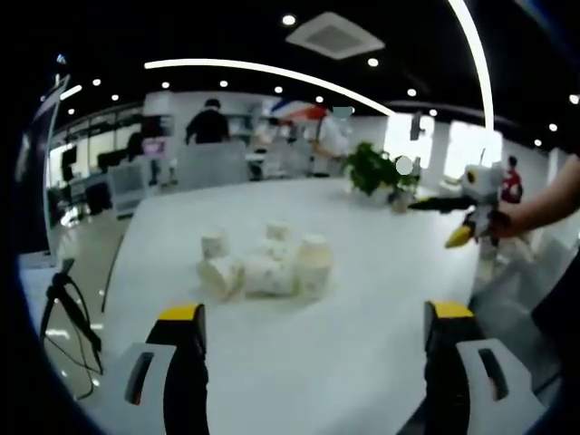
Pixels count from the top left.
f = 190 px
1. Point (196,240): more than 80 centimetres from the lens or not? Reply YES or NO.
NO
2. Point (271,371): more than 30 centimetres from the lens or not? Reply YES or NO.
NO
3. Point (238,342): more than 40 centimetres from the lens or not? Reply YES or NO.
NO
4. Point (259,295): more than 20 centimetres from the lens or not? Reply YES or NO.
YES
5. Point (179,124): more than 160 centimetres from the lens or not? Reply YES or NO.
YES
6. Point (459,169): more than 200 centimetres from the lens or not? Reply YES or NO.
YES
